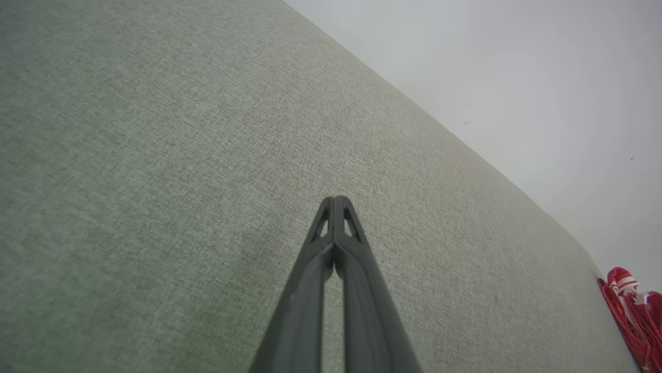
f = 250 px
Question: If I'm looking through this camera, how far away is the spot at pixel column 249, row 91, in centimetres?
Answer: 18.5

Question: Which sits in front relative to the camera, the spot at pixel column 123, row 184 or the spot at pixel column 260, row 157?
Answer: spot at pixel column 123, row 184

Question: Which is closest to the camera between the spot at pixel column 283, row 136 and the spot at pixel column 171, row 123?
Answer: spot at pixel column 171, row 123

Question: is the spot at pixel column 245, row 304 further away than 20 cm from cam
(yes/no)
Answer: no

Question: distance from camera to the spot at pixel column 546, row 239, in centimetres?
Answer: 34.8

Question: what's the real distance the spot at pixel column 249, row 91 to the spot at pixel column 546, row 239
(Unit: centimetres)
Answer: 42.9

